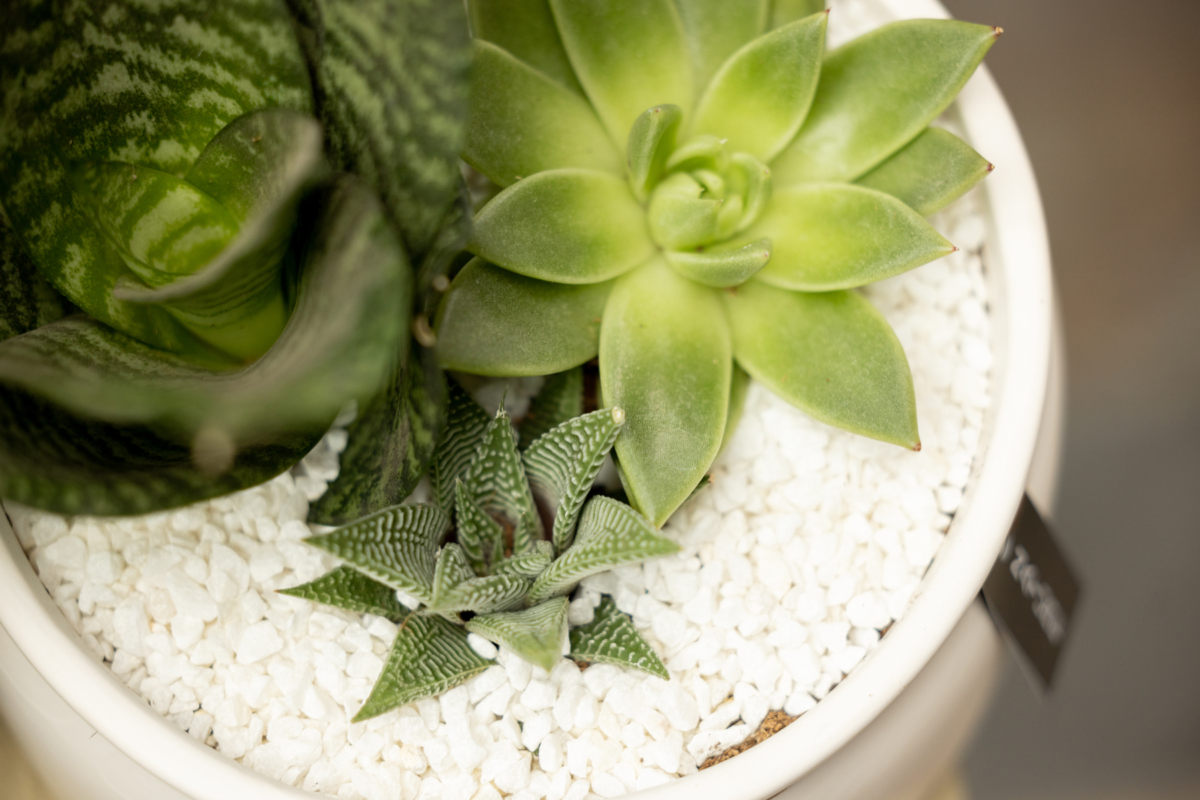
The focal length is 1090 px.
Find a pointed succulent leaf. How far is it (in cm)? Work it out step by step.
Position in the image: (665, 384)
Edge pixels: (663, 262), (665, 521)
Apparent size = √((665 − 663)² + (521 − 262)²) = 259 px
Real size ≈ 4.4 cm
Distance = focal length × real size / apparent size = 1090 × 4.4 / 259 = 18.5 cm
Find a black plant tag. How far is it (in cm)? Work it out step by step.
Position in the image: (1033, 591)
Edge pixels: (1021, 498), (1043, 685)
Apparent size = √((1043 − 1021)² + (685 − 498)²) = 188 px
Real size ≈ 3.5 cm
Distance = focal length × real size / apparent size = 1090 × 3.5 / 188 = 20.3 cm
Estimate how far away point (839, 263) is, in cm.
19.0
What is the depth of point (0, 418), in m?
0.15
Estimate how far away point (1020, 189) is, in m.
0.21
